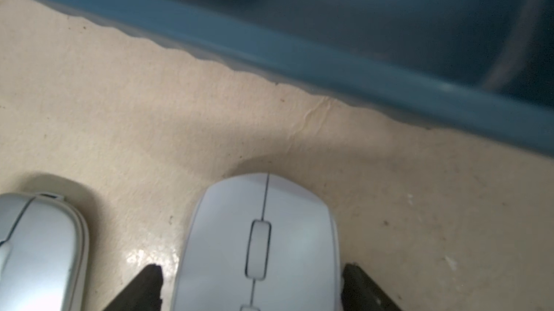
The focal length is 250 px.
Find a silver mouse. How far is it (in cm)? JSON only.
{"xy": [10, 293], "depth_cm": 9.8}
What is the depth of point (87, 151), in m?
0.119
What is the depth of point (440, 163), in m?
0.099
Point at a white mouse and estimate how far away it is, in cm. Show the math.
Pixel: (255, 305)
Endpoints: (179, 268), (339, 268)
Apparent span = 339 − 179 = 160 px
Actual span ≈ 5.6 cm
Distance from the camera = focal length × actual span / apparent span = 250 × 5.6 / 160 = 8.8 cm
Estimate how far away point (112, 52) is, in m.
0.118
